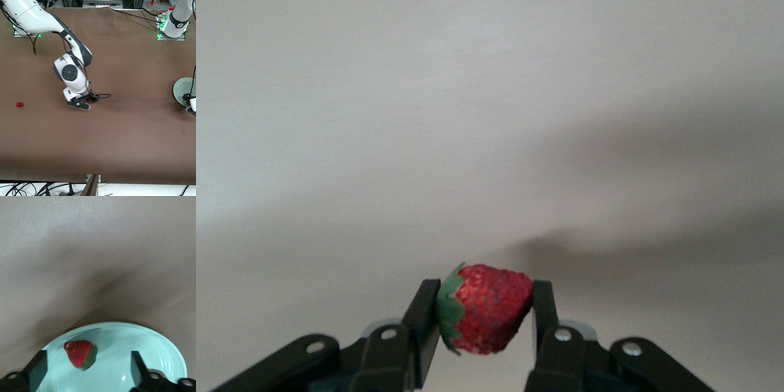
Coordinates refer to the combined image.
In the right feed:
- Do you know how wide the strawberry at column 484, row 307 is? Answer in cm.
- 3.2 centimeters.
